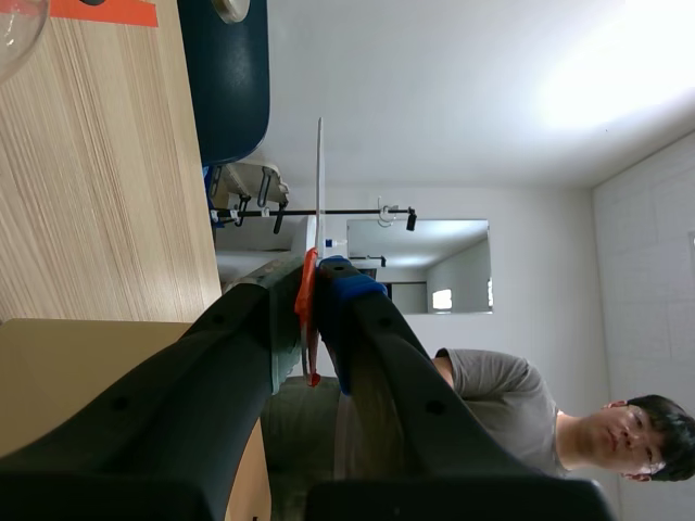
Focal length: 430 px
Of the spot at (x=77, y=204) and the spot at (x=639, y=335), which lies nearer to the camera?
The spot at (x=77, y=204).
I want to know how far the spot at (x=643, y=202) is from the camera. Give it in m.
2.10m.
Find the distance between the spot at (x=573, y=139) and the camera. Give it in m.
1.92m.
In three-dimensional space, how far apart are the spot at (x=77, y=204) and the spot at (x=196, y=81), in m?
0.30m.
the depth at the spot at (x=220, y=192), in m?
2.13m.
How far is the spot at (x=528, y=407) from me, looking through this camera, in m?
1.07m.
